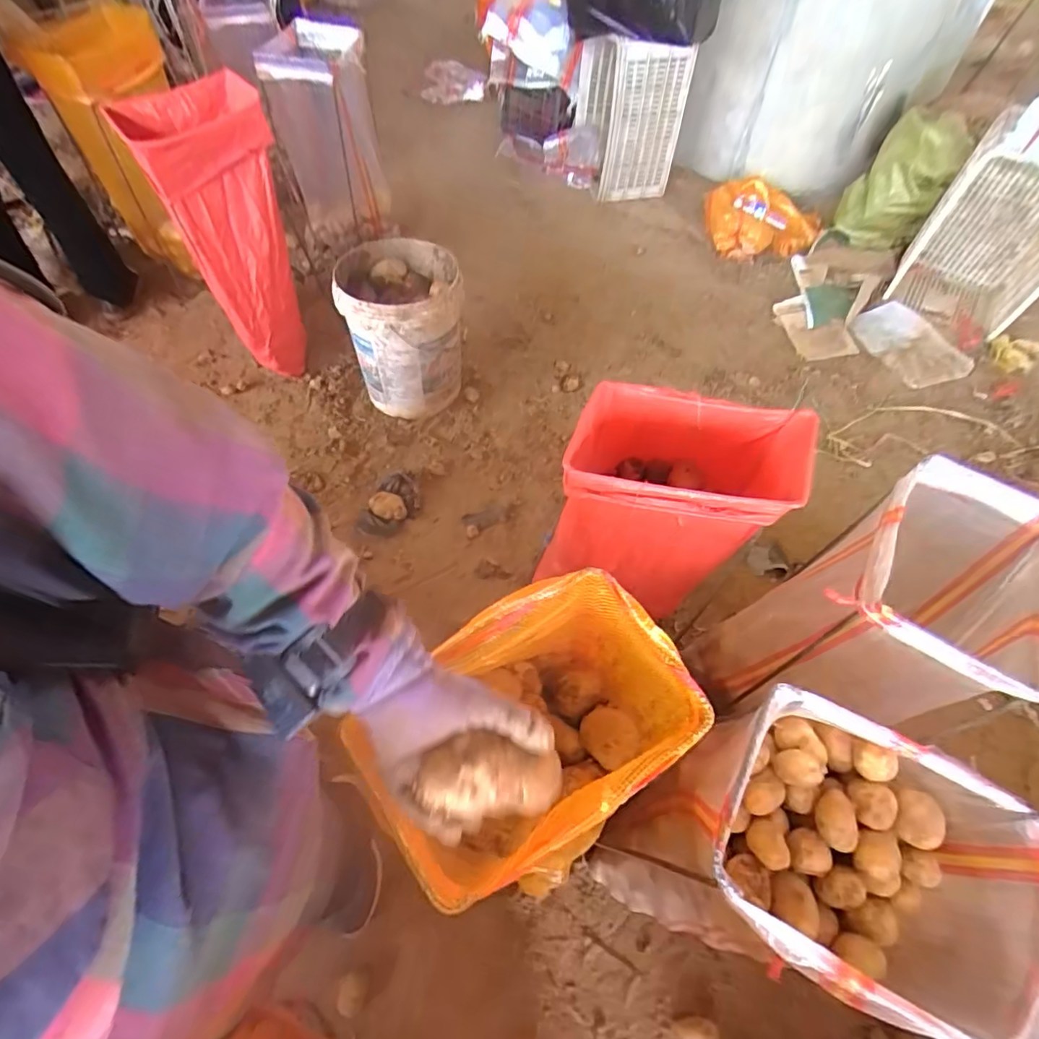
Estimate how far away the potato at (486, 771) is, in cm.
37.5
